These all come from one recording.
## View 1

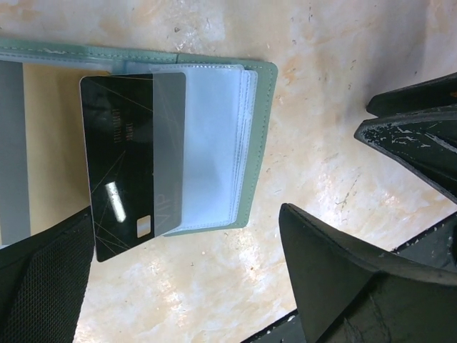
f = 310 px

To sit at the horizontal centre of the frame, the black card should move right.
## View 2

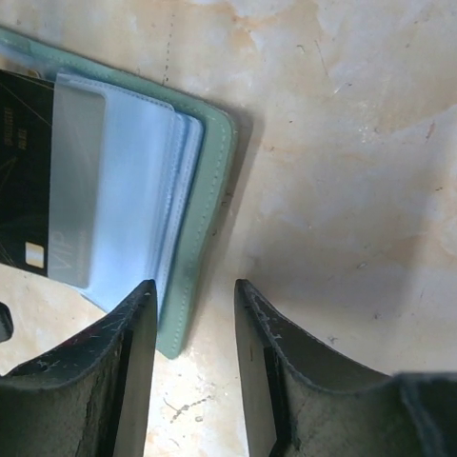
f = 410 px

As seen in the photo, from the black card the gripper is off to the right.
